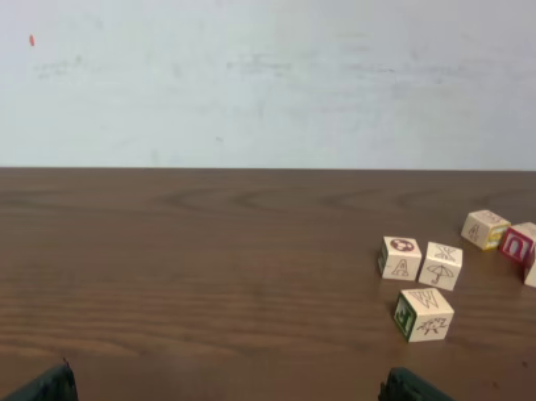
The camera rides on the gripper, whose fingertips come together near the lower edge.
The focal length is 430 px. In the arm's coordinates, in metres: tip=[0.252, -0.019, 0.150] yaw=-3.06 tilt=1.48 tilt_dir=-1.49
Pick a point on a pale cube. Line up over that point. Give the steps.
Pale cube: at (401, 257)
Going straight down, the gripper lands: below the picture
Gap right in the picture ≈ 0.158 m
Gap up in the picture ≈ 0.255 m
Picture right, in the arm's axes = (cos(yaw), sin(yaw)) = (cos(-3.06), sin(-3.06)) = (-0.997, -0.082)
Picture up, in the arm's axes = (-sin(yaw), cos(yaw)) = (0.082, -0.997)
Move = gap right · picture right + gap up · picture up = 0.158 · (-0.997, -0.082) + 0.255 · (0.082, -0.997) = (-0.137, -0.267) m
Goal = tip + move = (0.252, -0.019) + (-0.137, -0.267) = (0.115, -0.286) m
Length of the move = √((-0.137)² + (-0.267)²) = 0.300 m
Lined up already (within 0.02 m)? 0.300 ≥ 0.02, so no
